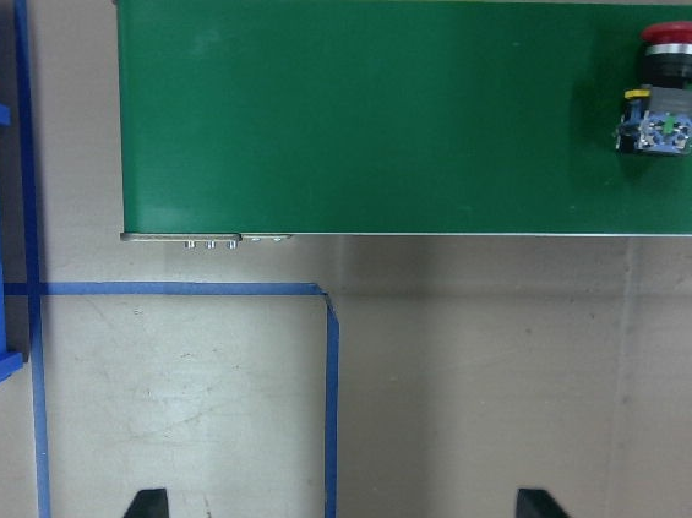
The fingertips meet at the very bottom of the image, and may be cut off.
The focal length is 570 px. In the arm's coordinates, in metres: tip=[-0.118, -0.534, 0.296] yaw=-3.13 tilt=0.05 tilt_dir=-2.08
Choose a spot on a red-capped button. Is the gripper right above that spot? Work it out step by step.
Red-capped button: pixel (671, 36)
Where the gripper would land: (313, 339)
Error right in the image ≈ 0.229 m
Error up in the image ≈ 0.203 m
Image right, in the arm's axes = (cos(yaw), sin(yaw)) = (cos(-3.13), sin(-3.13)) = (-1.000, -0.012)
Image up, in the arm's axes = (-sin(yaw), cos(yaw)) = (0.012, -1.000)
Move = error right × image right + error up × image up = 0.229 × (-1.000, -0.012) + 0.203 × (0.012, -1.000) = (-0.227, -0.206) m
Target = tip + move = (-0.118, -0.534) + (-0.227, -0.206) = (-0.345, -0.740) m
Length of the move = √((-0.227)² + (-0.206)²) = 0.307 m
Lined up (within 0.02 m)? 0.307 ≥ 0.02, so no
